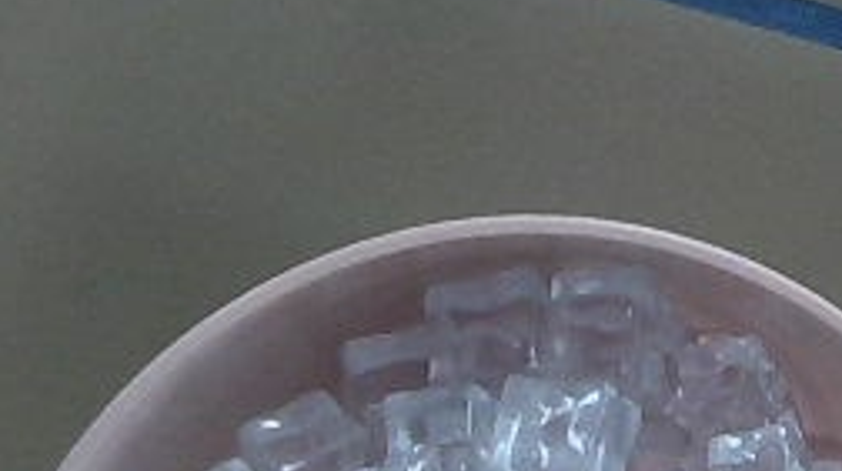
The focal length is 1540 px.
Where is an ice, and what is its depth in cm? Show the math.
Location: (563, 432)
Edges: (492, 434), (629, 446)
Span in pixels = sqrt((629 - 492)^2 + (446 - 434)^2) = 138 px
Physical span ≈ 2.8 cm
Distance from the camera = focal length * physical span / span in pixels = 1540 * 2.8 / 138 = 31.2 cm
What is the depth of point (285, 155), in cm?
38.0
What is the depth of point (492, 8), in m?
0.383
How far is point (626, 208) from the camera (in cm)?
38.0
